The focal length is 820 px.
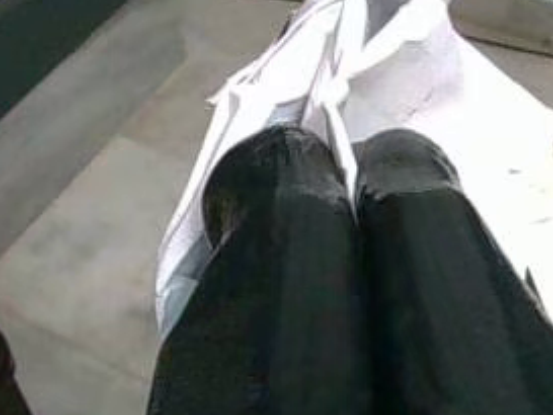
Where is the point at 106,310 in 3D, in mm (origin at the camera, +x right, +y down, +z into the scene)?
(-190, 114, 930)

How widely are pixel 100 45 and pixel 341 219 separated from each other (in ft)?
3.801

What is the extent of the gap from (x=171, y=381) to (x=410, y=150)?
0.044 metres

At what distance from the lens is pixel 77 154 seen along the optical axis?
3.467 ft

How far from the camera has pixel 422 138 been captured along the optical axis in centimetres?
10.2

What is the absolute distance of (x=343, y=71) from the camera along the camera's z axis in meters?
0.108

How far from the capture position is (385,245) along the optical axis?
2.92 inches

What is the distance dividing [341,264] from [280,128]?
0.030 meters

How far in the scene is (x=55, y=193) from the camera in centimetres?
101.9

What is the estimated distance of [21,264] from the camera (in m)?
0.962

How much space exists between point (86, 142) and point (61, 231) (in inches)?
5.47

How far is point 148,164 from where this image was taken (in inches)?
41.33

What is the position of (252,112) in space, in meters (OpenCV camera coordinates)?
(-0.003, -0.012, 0.107)

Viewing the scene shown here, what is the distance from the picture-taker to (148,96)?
1120mm

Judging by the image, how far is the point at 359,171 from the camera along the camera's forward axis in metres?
0.093

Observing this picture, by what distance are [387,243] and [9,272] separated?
93.9cm

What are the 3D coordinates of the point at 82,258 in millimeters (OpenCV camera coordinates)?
(-227, 58, 967)
